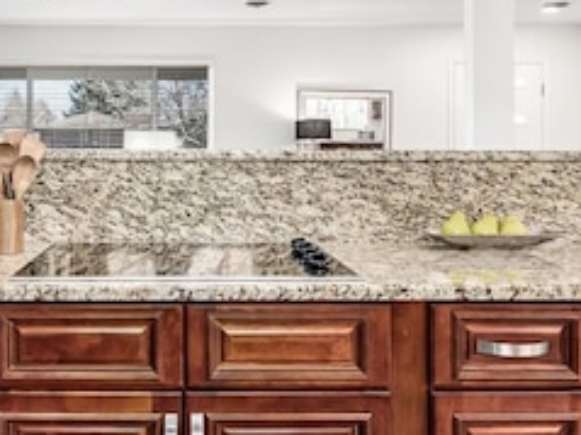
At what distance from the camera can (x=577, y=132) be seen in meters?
9.17

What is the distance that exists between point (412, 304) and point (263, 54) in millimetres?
6912

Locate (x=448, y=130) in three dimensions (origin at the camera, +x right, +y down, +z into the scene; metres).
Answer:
(1.48, -0.85, 8.84)

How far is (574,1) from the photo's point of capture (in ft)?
24.6

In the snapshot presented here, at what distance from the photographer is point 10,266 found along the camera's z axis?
2073 millimetres

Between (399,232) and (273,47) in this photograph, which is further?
(273,47)

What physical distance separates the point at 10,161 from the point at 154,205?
0.44 metres

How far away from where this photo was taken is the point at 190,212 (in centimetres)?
256

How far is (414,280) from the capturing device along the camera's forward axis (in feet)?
6.30

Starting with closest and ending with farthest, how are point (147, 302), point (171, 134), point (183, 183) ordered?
1. point (147, 302)
2. point (183, 183)
3. point (171, 134)

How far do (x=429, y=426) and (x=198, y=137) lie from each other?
6997 mm

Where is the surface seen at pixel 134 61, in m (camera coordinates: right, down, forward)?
(-1.48, -1.47, 8.38)

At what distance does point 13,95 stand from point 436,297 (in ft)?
24.0

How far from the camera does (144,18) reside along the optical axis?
25.9 feet

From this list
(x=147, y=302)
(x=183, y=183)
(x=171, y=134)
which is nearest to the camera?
(x=147, y=302)

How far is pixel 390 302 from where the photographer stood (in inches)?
74.0

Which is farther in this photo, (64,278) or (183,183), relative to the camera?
(183,183)

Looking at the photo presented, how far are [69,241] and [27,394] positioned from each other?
0.78 m

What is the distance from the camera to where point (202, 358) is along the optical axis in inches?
72.0

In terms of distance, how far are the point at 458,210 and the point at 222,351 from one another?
3.45 feet

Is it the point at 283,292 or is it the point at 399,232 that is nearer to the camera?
the point at 283,292

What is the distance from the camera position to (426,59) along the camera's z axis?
28.9 ft

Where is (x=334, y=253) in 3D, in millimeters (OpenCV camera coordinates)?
(106, 90, 2366)
